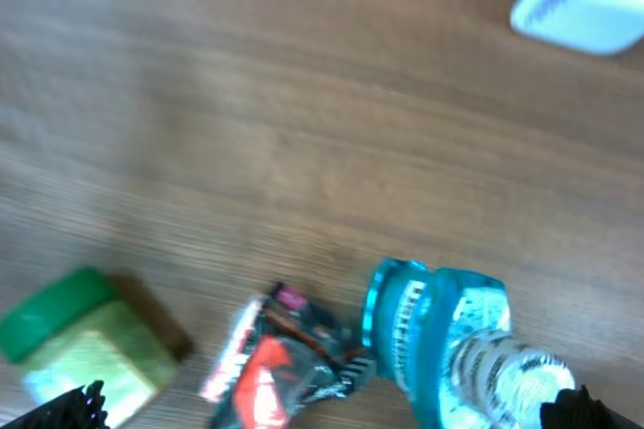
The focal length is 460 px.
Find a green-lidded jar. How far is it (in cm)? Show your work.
Pixel: (73, 336)
Opposite edges: (35, 295), (134, 413)
Span in pixels = √((134 − 35)² + (413 − 295)²) = 154 px
Actual span ≈ 8.0 cm
Depth = focal length × actual span / span in pixels = 460 × 8.0 / 154 = 23.9 cm
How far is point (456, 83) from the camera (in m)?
0.32
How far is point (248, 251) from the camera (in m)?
0.31
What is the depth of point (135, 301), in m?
0.30
